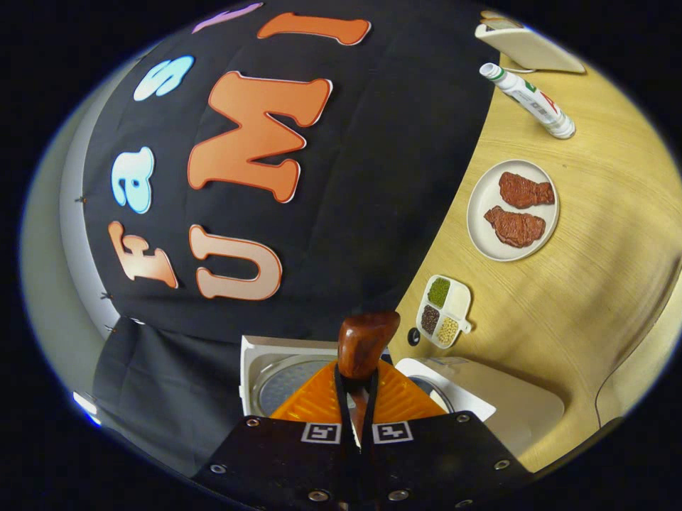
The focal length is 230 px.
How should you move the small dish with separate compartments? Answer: Keep it level and move it slowly so that the contents don't spill or mix.
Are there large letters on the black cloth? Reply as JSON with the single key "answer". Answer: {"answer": "yes"}
does the plate at (476, 227) exceed 80cm in distance from the camera Answer: No
Say the depth of pixel (257, 135). Answer: Around 45.5cm
What depth would a depth sensor at the camera report for pixel (431, 294)? Answer: Around 53.1cm
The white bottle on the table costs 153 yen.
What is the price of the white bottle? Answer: The white bottle costs 153 yen.
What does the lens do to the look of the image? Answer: The wide fisheye lens bends straight edges into curves and leaves the corners black.
What distance is the small divided dish at (443, 321) from the camera at? Answer: Around 45.5cm
